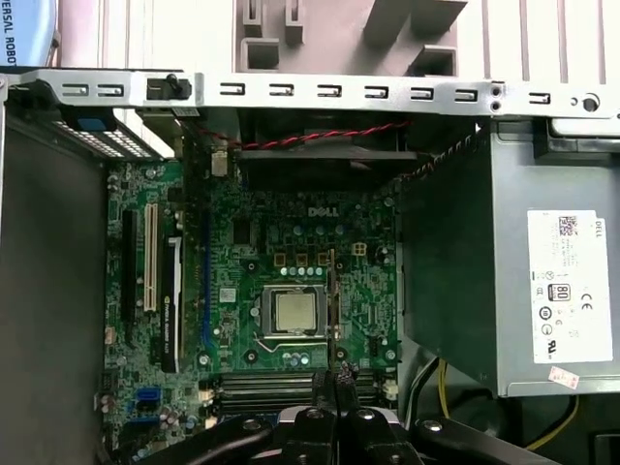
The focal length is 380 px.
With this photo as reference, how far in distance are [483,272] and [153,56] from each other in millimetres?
325

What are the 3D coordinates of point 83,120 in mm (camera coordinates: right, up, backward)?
(-115, 59, -192)

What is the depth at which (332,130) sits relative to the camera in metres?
0.189

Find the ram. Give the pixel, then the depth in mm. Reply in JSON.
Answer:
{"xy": [331, 301], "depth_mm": 322}

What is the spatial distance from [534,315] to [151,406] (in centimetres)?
28.5

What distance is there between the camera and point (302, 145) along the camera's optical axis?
18.7cm

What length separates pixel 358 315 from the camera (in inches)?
12.92

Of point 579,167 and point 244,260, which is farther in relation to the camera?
point 244,260

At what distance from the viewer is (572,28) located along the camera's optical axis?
0.370 metres

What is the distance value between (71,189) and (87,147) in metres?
0.033

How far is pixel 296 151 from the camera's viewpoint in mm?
187

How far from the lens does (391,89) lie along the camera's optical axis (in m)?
0.178

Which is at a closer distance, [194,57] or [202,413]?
[202,413]

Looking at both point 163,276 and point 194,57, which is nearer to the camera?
point 163,276

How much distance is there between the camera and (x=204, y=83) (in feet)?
0.562

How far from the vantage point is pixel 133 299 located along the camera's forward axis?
310 millimetres

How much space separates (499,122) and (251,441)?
7.33 inches

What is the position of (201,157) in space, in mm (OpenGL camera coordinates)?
(-83, 61, -294)
